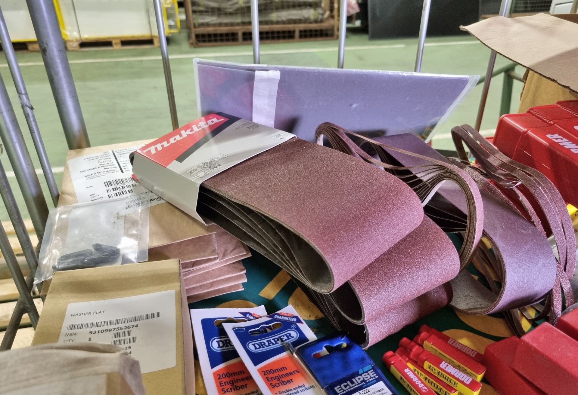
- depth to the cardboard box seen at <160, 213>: 53.3 cm
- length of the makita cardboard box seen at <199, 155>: 14.5 cm
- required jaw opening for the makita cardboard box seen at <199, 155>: 9.1 cm
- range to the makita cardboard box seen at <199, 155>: 52.3 cm
